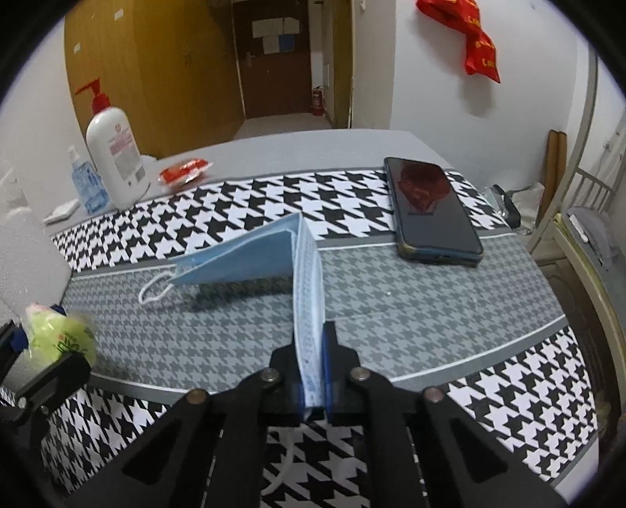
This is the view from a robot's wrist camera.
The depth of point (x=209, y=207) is 23.0 centimeters.
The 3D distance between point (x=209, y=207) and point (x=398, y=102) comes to 112.1 centimeters.
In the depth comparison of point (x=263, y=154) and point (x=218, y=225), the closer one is point (x=218, y=225).
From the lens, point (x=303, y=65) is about 251.7 centimeters away.
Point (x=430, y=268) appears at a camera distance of 16.7 centimeters.
